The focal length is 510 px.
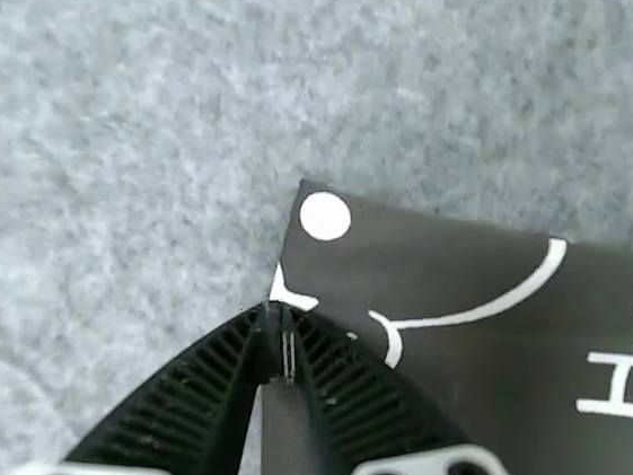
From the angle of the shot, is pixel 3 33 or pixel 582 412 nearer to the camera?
pixel 3 33

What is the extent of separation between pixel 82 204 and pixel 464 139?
8.9 cm

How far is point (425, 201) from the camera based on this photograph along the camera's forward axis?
0.123m

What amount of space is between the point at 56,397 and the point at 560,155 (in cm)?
13.5

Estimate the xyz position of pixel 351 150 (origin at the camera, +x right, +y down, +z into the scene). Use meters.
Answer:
(0.008, -0.020, 0.119)

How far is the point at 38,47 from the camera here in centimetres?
10.7

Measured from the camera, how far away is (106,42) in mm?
108

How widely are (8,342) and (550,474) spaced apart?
0.138m

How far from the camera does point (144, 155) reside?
114 mm

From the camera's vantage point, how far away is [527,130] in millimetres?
123

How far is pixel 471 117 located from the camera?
0.120 meters

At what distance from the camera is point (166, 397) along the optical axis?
93 millimetres

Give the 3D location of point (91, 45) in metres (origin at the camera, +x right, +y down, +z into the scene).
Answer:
(-0.048, -0.041, 0.108)

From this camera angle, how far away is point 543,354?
0.416ft

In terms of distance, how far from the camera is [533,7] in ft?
0.383

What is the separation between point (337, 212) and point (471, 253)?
0.032m

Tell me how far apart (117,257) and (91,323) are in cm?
1.7

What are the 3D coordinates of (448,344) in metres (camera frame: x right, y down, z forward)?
(0.032, 0.026, 0.125)

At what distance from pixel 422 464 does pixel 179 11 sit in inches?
3.86
